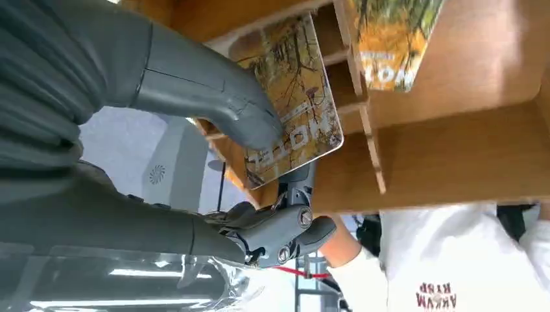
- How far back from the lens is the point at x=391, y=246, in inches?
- About 30.5 inches
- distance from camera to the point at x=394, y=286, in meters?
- About 0.726 meters
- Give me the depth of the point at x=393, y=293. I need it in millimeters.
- About 723 millimeters
